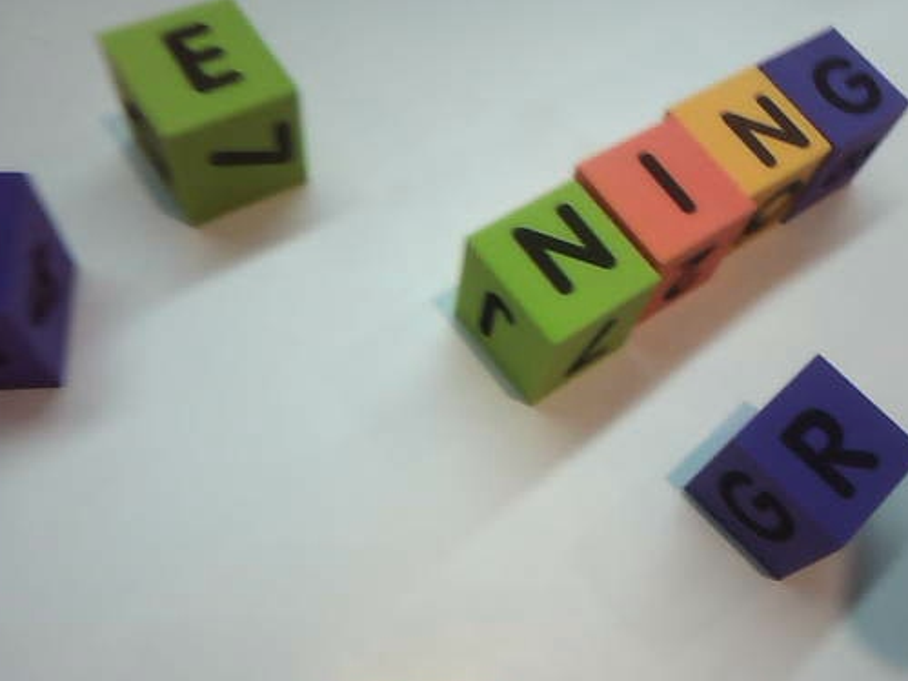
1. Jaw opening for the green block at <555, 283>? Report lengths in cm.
6.7 centimeters.
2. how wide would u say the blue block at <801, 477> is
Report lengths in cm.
4.9 centimeters.
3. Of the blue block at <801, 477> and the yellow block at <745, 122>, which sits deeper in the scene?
The yellow block.
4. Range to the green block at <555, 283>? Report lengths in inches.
11.2 inches.
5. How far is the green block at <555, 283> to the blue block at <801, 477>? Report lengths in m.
0.106 meters.
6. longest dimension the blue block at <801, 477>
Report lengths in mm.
70 millimeters.
